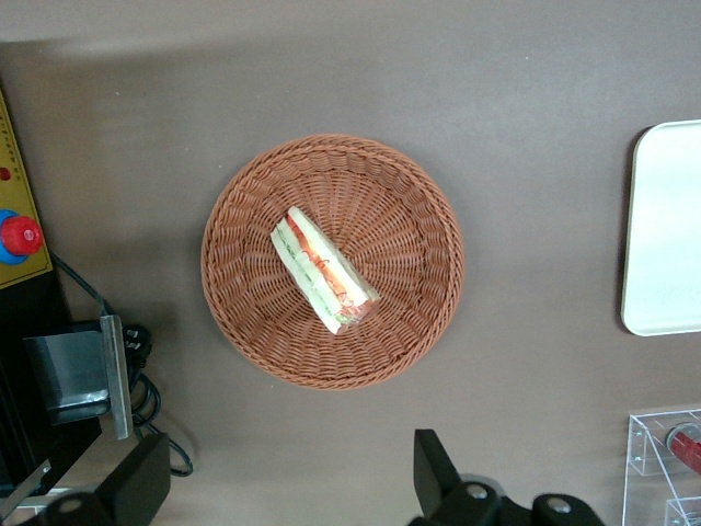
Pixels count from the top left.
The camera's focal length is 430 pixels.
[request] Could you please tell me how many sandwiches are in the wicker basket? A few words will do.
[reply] One sandwich
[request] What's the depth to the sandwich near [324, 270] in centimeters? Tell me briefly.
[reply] Its depth is about 42.9 cm.
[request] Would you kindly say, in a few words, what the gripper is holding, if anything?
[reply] Nothing at all
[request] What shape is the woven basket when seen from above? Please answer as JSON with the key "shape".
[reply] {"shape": "round"}
